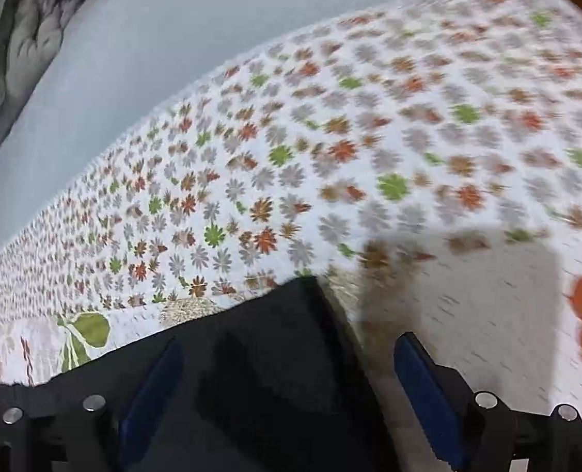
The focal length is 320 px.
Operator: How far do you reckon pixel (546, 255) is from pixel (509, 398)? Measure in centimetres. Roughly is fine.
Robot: 6 centimetres
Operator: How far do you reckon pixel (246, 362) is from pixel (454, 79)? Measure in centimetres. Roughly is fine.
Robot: 18 centimetres
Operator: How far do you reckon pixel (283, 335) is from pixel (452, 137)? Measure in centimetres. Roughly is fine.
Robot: 12 centimetres
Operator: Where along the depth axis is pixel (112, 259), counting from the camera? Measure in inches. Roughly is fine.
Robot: 9 inches
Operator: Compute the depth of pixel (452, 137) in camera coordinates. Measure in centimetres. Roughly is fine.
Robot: 13 centimetres
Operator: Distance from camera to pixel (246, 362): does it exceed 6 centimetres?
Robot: yes
